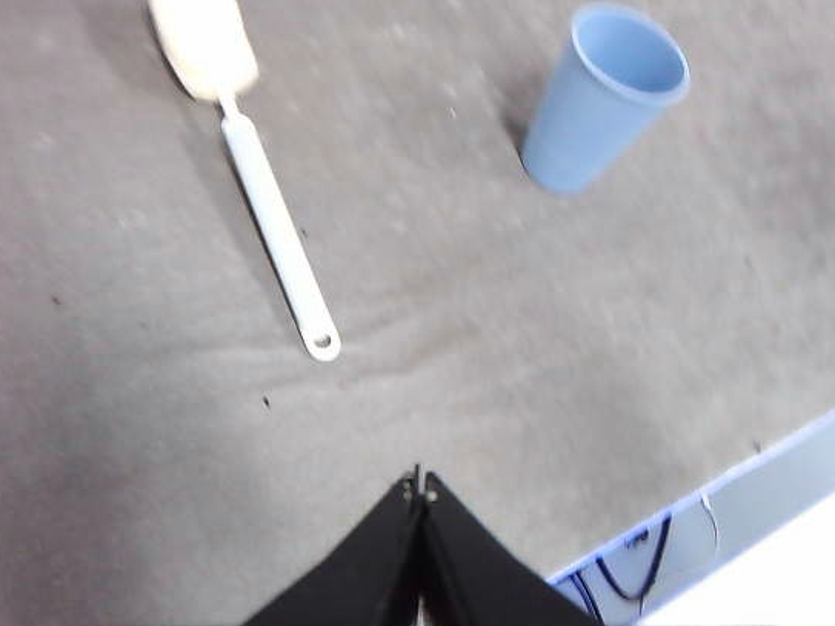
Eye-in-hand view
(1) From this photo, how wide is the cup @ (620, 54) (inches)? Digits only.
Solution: 2.8
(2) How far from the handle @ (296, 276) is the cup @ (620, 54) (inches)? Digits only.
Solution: 10.9
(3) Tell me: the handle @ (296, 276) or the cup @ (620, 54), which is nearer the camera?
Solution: handle
